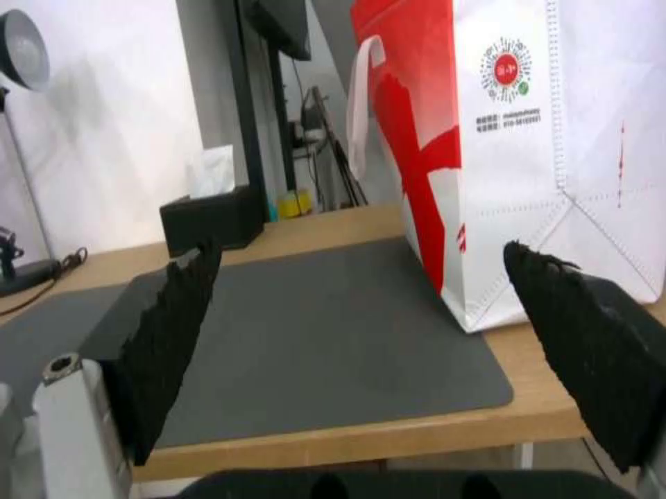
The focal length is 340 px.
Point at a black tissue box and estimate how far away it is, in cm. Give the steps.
Position in the image: (229, 219)
Endpoints: (164, 231), (263, 212)
Span in pixels = √((263 − 164)² + (231 − 212)²) = 101 px
Physical span ≈ 23.3 cm
Depth = focal length × physical span / span in pixels = 340 × 23.3 / 101 = 78.4 cm
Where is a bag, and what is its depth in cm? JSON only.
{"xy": [521, 108], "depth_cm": 31.4}
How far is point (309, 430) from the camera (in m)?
0.30
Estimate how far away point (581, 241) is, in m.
0.33
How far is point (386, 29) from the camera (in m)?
0.37
